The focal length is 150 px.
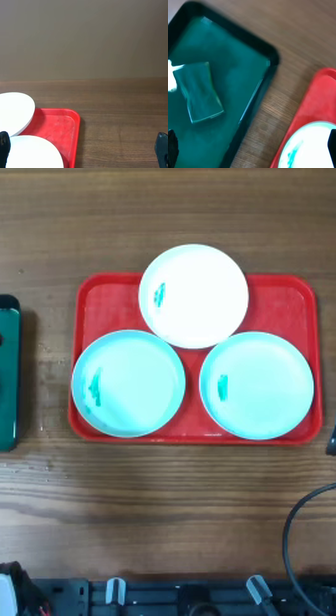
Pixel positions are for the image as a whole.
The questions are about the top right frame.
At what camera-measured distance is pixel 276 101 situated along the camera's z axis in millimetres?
306

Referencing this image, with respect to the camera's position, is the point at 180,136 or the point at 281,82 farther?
the point at 281,82

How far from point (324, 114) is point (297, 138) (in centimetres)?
8.4

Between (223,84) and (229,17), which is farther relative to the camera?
(229,17)

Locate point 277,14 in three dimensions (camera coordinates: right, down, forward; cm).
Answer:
(5.6, -15.2, 33.2)

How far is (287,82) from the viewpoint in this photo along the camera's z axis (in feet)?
1.042

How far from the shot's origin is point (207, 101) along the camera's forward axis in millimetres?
240

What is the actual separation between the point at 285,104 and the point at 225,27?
0.626 ft

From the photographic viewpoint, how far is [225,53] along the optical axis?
287mm

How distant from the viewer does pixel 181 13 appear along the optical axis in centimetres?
24.7

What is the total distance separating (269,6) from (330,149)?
31.6 centimetres

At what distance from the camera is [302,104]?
12.44 inches

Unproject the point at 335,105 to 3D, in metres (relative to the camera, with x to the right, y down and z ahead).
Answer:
(0.188, 0.048, 0.337)

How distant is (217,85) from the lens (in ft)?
0.905

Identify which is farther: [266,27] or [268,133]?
[266,27]

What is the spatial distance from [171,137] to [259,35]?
0.269m

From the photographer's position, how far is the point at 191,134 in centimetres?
25.5

